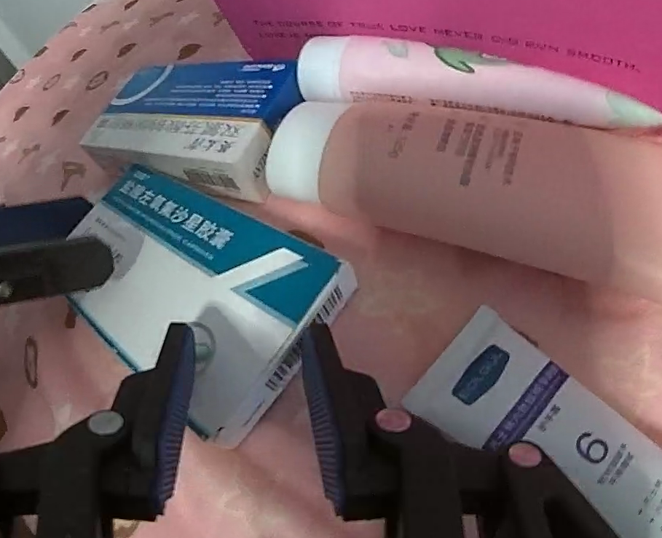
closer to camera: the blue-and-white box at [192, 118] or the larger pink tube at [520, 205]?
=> The larger pink tube is in front.
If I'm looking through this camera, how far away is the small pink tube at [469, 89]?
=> It's about 5.3 in away.
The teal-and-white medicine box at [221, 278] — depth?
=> The camera is 5.5 in from the teal-and-white medicine box at [221, 278].
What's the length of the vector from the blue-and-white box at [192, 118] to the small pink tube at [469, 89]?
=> About 4.4 in.
